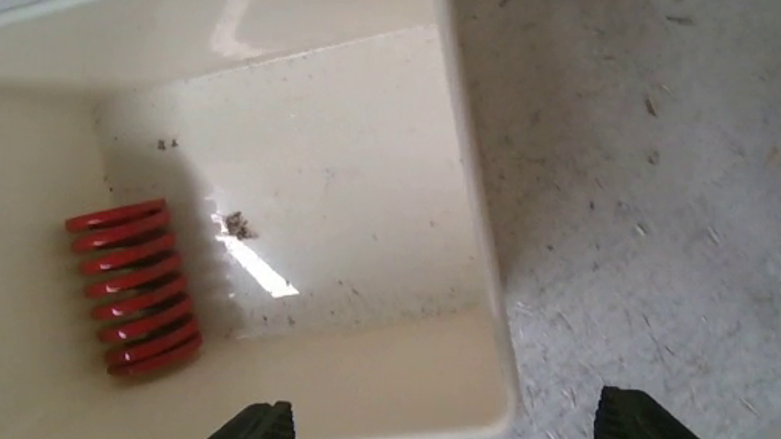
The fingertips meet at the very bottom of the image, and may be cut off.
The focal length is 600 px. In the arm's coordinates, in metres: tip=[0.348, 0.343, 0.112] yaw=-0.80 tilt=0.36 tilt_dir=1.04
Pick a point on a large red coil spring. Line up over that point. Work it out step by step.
Large red coil spring: at (152, 328)
Going straight down, the gripper lands at: (469, 284)
Offset right in the image ≈ -0.097 m
Offset up in the image ≈ -0.011 m
Image right, in the arm's axes = (cos(yaw), sin(yaw)) = (cos(-0.80), sin(-0.80)) = (0.697, -0.717)
Image up, in the arm's axes = (-sin(yaw), cos(yaw)) = (0.717, 0.697)
Move = offset right × image right + offset up × image up = -0.097 × (0.697, -0.717) + (-0.011) × (0.717, 0.697) = (-0.075, 0.062) m
Goal = tip + move = (0.348, 0.343) + (-0.075, 0.062) = (0.273, 0.405) m
Length of the move = √((-0.075)² + 0.062²) = 0.097 m
Lined up before moving (within 0.02 m)? 0.097 ≥ 0.02, so no
